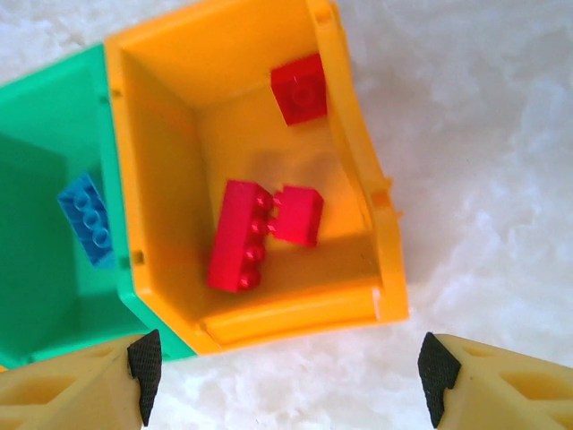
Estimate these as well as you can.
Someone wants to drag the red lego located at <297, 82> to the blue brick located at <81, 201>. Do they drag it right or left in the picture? left
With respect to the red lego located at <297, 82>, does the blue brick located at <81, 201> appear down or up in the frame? down
